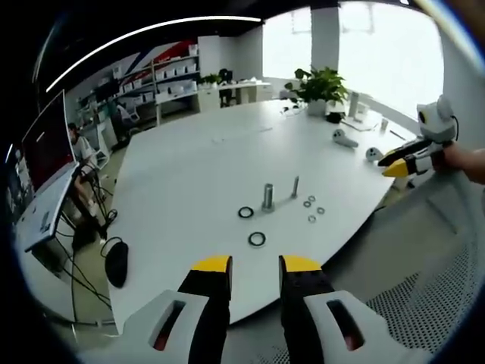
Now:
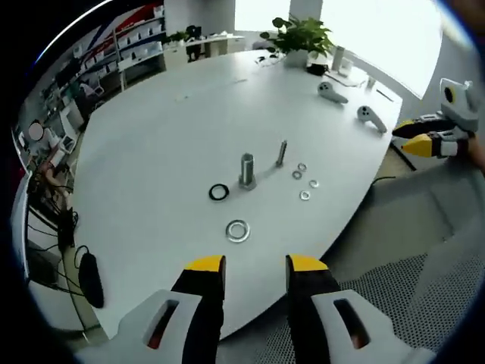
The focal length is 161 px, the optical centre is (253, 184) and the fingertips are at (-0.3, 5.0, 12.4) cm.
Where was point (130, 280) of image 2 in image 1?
[156, 268]
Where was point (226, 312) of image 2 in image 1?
[231, 312]
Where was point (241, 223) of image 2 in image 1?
[261, 235]
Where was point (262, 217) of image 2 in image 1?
[278, 232]
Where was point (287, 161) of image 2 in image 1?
[300, 193]
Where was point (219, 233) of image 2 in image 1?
[243, 241]
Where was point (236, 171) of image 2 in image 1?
[260, 199]
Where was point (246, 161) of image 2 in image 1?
[268, 188]
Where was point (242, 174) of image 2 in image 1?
[264, 199]
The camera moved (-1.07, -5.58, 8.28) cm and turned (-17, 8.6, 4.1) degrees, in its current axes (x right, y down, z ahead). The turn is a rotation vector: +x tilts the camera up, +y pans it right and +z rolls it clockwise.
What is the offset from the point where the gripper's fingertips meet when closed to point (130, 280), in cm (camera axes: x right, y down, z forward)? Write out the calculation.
In image 1: (156, 268)
Lens distortion: too large to triangulate
Depth ≈ 17.6 cm
Right of the camera ≈ -20.9 cm
Down from the camera ≈ 16.2 cm
Offset = (right, down, depth) - fingertips = (-20.9, 16.2, 17.6) - (-0.3, 5.0, 12.4) = (-20.6, 11.2, 5.2) cm
Would closing now pinch that exact spot? no
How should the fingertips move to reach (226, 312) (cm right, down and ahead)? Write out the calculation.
In image 1: (231, 312)
Lens distortion: too large to triangulate
Depth ≈ 17.3 cm
Right of the camera ≈ -3.9 cm
Down from the camera ≈ 18.2 cm
Offset = (right, down, depth) - fingertips = (-3.9, 18.2, 17.3) - (-0.3, 5.0, 12.4) = (-3.6, 13.2, 4.9) cm
Would closing now pinch that exact spot? no
